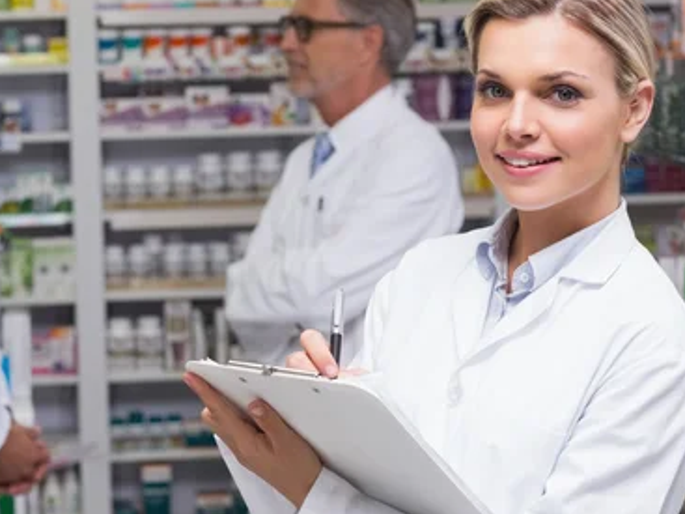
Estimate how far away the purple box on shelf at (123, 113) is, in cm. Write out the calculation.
Edges: (99, 115), (146, 115)
Real size ≈ 17.8 cm
Apparent size = 146 - 99 = 47 px
Focal length ≈ 1600 px
Distance = focal length × real size / apparent size = 1600 × 17.8 / 47 = 606.0 cm
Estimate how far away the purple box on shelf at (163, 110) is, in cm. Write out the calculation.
Edges: (144, 112), (187, 112)
Real size ≈ 16.5 cm
Apparent size = 187 - 144 = 43 px
Distance = focal length × real size / apparent size = 1600 × 16.5 / 43 = 614.0 cm
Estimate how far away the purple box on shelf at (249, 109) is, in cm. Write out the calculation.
Edges: (227, 112), (270, 112)
Real size ≈ 16.5 cm
Apparent size = 270 - 227 = 43 px
Distance = focal length × real size / apparent size = 1600 × 16.5 / 43 = 614.0 cm
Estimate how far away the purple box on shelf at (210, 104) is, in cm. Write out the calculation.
Edges: (184, 100), (230, 100)
Real size ≈ 17.5 cm
Apparent size = 230 - 184 = 46 px
Distance = focal length × real size / apparent size = 1600 × 17.5 / 46 = 608.7 cm
